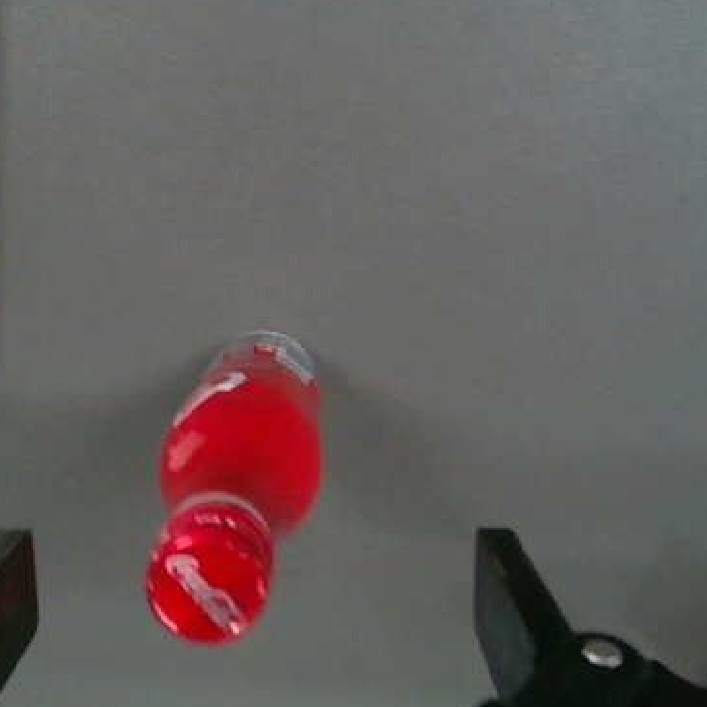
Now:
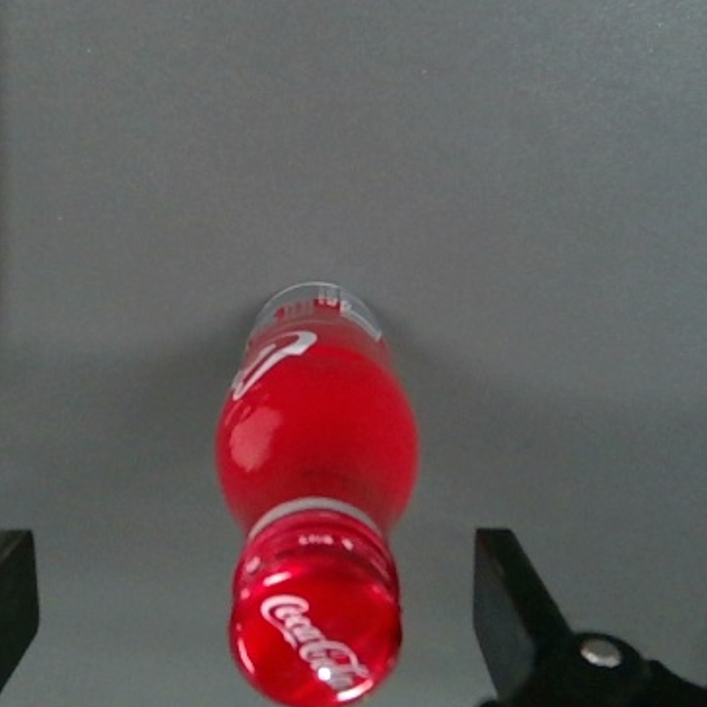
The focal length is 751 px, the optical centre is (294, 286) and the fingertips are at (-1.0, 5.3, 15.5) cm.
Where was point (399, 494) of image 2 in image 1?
[299, 500]
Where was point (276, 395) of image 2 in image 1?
[204, 421]
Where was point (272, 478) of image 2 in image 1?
[192, 479]
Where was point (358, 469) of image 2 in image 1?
[261, 478]
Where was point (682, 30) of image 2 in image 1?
[566, 122]
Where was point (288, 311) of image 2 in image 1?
[232, 356]
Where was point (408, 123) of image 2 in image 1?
[340, 198]
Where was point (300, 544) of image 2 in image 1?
[198, 523]
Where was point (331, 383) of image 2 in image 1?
[248, 414]
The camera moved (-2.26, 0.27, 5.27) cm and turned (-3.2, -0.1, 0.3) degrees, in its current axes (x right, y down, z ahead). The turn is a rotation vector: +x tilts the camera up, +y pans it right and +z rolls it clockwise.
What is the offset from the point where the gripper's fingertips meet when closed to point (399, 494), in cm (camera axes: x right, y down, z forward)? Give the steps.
Match in image 1: (299, 500)
Lens distortion: small
Without the rotation = (299, 500) rotated by (3.2, 0.1, -0.3) degrees = (301, 455)
Disparity in x = 301 - 399 = -98 px
Pixels from centre = 301 - 294 = 7 px
Depth = (focal length * move right - pixels from centre * move ahead) / disparity = (751 * (-2.26) - 7 * 5.27) / (-98) = (-1697.26 - 36.89) / (-98) = -1734.15 / (-98) = 17.7 cm
Right of the camera = (x - centre x) * depth / focal length = (399 - 294) * 17.7 / 751 = 2.5 cm
Down from the camera = (y - centre y) * depth / focal length = (494 - 286) * 17.7 / 751 = 4.9 cm
Offset = (right, down, depth) - fingertips = (2.5, 4.9, 17.7) - (-1.0, 5.3, 15.5) = (3.5, -0.4, 2.2) cm
If I closed now, would that point be between the fingertips? no
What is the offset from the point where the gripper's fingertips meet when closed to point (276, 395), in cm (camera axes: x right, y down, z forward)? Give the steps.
Match in image 1: (204, 421)
Lens distortion: small
Without the rotation = (204, 421) rotated by (3.2, 0.1, -0.3) degrees = (207, 379)
Disparity in x = 207 - 276 = -69 px
Pixels from centre = 207 - 294 = -87 px
Depth = (focal length * move right - pixels from centre * move ahead) / disparity = (751 * (-2.26) - (-87) * 5.27) / (-69) = (-1697.26 - (-458.49)) / (-69) = -1238.77 / (-69) = 18.0 cm
Right of the camera = (x - centre x) * depth / focal length = (276 - 294) * 18.0 / 751 = -0.4 cm
Down from the camera = (y - centre y) * depth / focal length = (395 - 286) * 18.0 / 751 = 2.6 cm
Offset = (right, down, depth) - fingertips = (-0.4, 2.6, 18.0) - (-1.0, 5.3, 15.5) = (0.6, -2.7, 2.5) cm
If I closed now, would that point be between the fingertips? no
